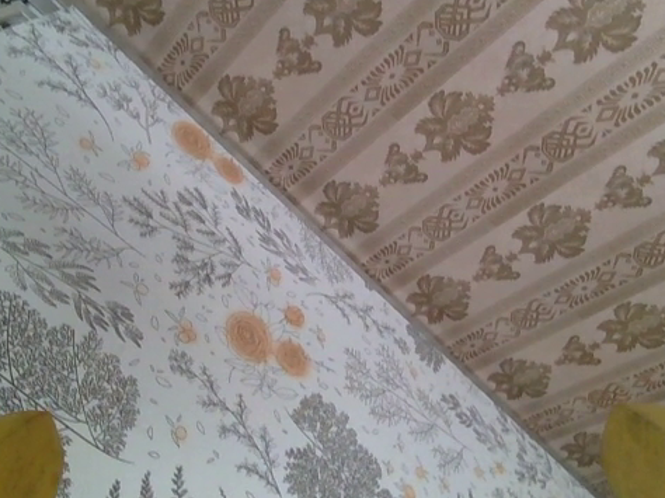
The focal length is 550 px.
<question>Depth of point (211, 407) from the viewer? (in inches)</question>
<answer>around 13.6 inches</answer>
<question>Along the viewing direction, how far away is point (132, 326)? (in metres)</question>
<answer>around 0.335 metres</answer>
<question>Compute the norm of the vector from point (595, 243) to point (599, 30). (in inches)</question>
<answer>around 7.7 inches</answer>
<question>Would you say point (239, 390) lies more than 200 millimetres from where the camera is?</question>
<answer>yes</answer>
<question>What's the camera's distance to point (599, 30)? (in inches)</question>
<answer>around 16.3 inches</answer>
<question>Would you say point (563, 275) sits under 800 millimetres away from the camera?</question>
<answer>yes</answer>
